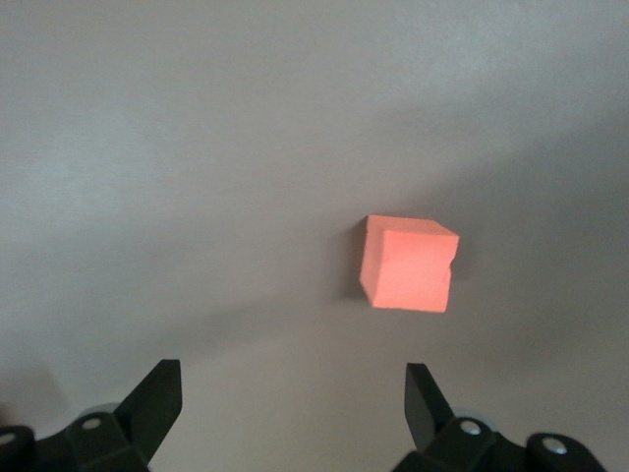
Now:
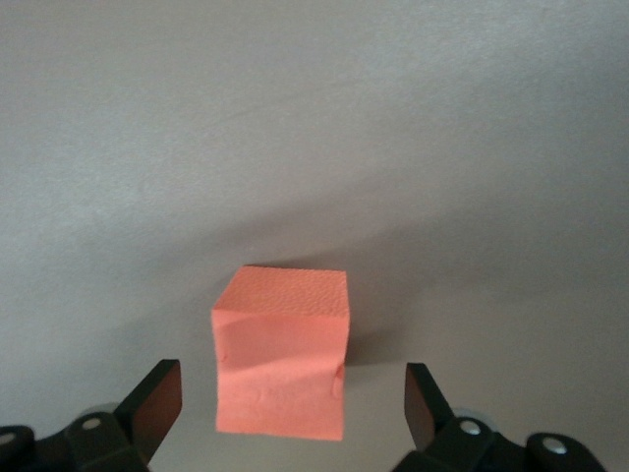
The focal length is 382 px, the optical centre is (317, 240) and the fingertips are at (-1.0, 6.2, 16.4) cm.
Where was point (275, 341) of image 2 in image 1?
[416, 249]
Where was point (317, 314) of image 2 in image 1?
[441, 234]
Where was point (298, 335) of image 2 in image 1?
[429, 246]
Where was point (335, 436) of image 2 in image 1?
[441, 309]
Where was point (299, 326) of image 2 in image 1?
[430, 241]
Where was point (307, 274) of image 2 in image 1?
[413, 219]
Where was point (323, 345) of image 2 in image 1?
[442, 252]
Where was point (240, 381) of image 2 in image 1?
[392, 274]
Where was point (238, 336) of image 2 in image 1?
[396, 246]
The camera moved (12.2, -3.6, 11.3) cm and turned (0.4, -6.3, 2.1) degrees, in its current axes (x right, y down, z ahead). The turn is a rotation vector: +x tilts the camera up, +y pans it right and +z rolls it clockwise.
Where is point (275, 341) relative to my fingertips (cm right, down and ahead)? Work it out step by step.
Match in image 1: (416, 249)
Lens distortion: small
Without the rotation = (416, 249) rotated by (-0.4, 6.3, -2.1) degrees = (463, 247)
Shift in x = 463 - 275 = 188 px
Pixels from centre = 463 - 317 = 146 px
Depth = (focal length × move right - pixels from centre × move ahead) / shift = (382 × 12.2 - 146 × 11.3) / 188 = (4660.4 - 1649.8) / 188 = 3010.6 / 188 = 16.0 cm
Right of the camera = (x - centre x) × depth / focal length = (275 - 317) × 16.0 / 382 = -1.8 cm
Down from the camera = (y - centre y) × depth / focal length = (341 - 240) × 16.0 / 382 = 4.2 cm
From the fingertips = (right, down, depth) - fingertips = (-1.8, 4.2, 16.0) - (-1.0, 6.2, 16.4) = (-0.8, -2.0, -0.4) cm
Would closing now pinch that exact spot? no
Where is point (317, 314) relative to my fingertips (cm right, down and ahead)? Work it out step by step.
Match in image 1: (441, 234)
Lens distortion: small
Without the rotation = (441, 234) rotated by (-0.4, 6.3, -2.1) degrees = (489, 231)
Shift in x = 489 - 317 = 172 px
Pixels from centre = 489 - 317 = 172 px
Depth = (focal length × move right - pixels from centre × move ahead) / shift = (382 × 12.2 - 172 × 11.3) / 172 = (4660.4 - 1943.6) / 172 = 2716.8 / 172 = 15.8 cm
Right of the camera = (x - centre x) × depth / focal length = (317 - 317) × 15.8 / 382 = 0.0 cm
Down from the camera = (y - centre y) × depth / focal length = (314 - 240) × 15.8 / 382 = 3.1 cm
From the fingertips = (right, down, depth) - fingertips = (0.0, 3.1, 15.8) - (-1.0, 6.2, 16.4) = (1.0, -3.1, -0.6) cm
Would closing now pinch that exact spot? no
